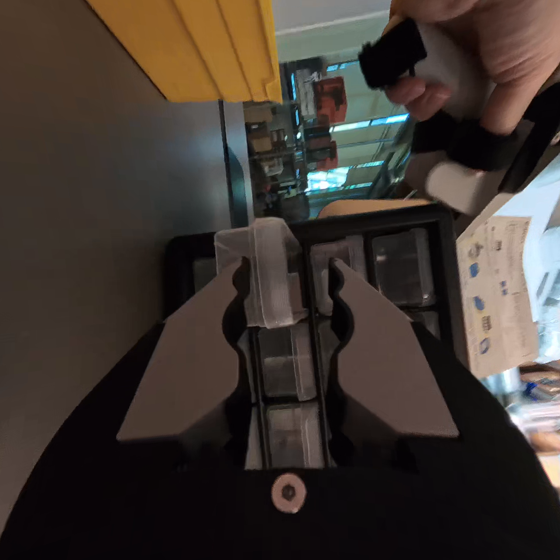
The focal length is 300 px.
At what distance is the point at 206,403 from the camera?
0.069m

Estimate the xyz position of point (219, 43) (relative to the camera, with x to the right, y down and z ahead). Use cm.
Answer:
(-4.0, -15.9, 20.8)

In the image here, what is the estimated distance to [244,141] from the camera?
607mm

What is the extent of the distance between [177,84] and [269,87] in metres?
0.076

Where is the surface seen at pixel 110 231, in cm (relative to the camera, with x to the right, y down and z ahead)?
(-9.8, -2.8, 18.0)

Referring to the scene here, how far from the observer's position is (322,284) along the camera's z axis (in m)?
0.221

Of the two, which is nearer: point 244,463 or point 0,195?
point 0,195

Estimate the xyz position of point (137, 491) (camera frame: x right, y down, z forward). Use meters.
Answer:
(-0.024, 0.036, 0.051)

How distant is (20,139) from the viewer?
131mm

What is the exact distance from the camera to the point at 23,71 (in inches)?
5.38

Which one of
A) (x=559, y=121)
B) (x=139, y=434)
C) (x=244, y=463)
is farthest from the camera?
(x=244, y=463)

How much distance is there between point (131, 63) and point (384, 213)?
21.3 cm

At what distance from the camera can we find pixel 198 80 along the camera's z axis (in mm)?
246

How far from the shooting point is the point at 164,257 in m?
0.235

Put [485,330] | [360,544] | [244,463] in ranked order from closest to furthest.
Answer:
[360,544]
[244,463]
[485,330]

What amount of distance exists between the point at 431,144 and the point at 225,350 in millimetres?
205

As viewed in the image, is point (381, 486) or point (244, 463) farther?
point (244, 463)

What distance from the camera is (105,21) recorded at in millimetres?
194

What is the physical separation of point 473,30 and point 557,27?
0.036m

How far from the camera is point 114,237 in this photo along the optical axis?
7.13 inches

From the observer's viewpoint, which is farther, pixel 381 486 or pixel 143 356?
pixel 143 356

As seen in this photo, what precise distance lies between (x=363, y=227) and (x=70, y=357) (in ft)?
0.606

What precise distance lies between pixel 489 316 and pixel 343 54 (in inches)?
168.57
